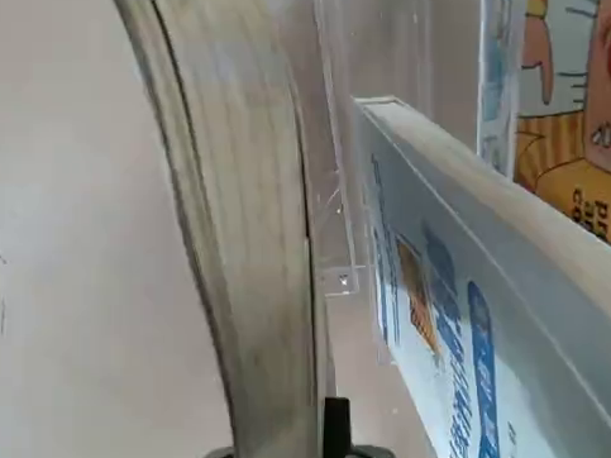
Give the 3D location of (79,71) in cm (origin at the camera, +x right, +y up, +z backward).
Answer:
(-15.6, 10.8, -35.1)

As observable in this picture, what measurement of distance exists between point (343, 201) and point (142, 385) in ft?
0.973

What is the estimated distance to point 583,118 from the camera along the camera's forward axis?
12.7cm

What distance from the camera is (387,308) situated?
31.1 centimetres

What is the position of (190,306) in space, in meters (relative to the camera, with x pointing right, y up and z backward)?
(-0.105, -0.072, -0.456)

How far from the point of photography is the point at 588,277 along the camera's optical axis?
0.359ft

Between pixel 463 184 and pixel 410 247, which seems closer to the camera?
pixel 463 184

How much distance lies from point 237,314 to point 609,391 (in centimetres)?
8.6

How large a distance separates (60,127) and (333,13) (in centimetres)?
21.4

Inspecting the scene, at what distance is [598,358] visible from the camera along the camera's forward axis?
10.6 cm

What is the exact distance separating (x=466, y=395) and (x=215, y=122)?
16.3 centimetres

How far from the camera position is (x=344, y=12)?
0.321 metres

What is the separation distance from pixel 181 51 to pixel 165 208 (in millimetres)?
342

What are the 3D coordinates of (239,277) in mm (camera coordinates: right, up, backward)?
(-11, -8, -82)

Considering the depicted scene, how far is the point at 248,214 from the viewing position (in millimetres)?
81

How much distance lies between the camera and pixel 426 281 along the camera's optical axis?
8.28 inches

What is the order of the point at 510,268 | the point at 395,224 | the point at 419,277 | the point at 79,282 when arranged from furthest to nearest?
the point at 79,282, the point at 395,224, the point at 419,277, the point at 510,268

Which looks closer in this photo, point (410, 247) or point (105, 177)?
point (410, 247)

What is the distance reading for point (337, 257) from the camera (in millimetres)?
420

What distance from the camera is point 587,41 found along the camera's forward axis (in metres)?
0.122

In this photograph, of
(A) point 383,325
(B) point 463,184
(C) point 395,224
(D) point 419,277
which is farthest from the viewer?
(A) point 383,325

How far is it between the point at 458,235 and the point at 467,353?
49 mm

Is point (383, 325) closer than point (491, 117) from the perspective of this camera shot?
No
